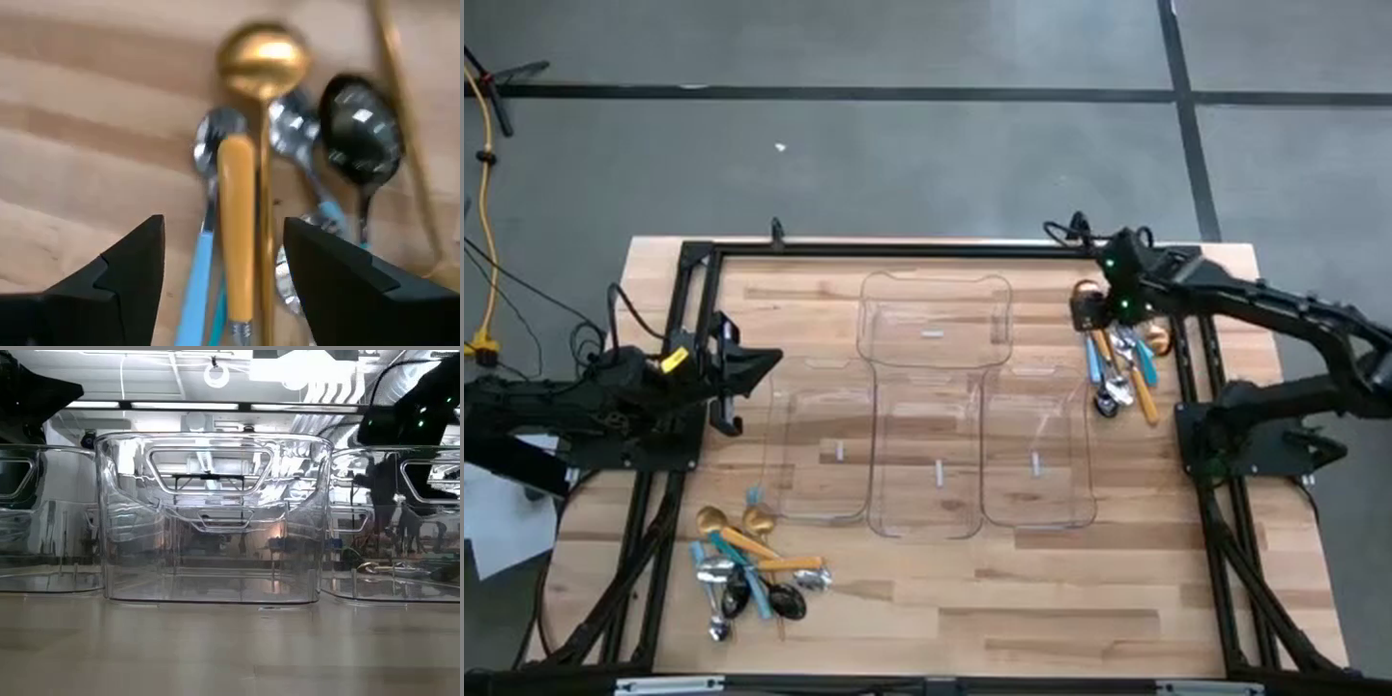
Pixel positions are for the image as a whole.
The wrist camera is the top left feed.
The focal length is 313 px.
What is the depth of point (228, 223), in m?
0.167
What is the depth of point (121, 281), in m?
0.061
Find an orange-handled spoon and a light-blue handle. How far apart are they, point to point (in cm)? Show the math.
Orange-handled spoon: at (233, 194), depth ~ 16.6 cm
Light-blue handle: at (199, 281), depth ~ 17.5 cm
Gap across the image ~ 5.3 cm
Depth gap = 17.5 - 16.6 = 0.9 cm
Total distance = sqrt(gap across the image**2 + depth gap**2) = sqrt(5.3**2 + 0.9**2) = 5.4 cm
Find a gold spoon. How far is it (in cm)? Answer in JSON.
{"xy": [263, 58], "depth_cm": 16.9}
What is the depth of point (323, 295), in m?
0.079
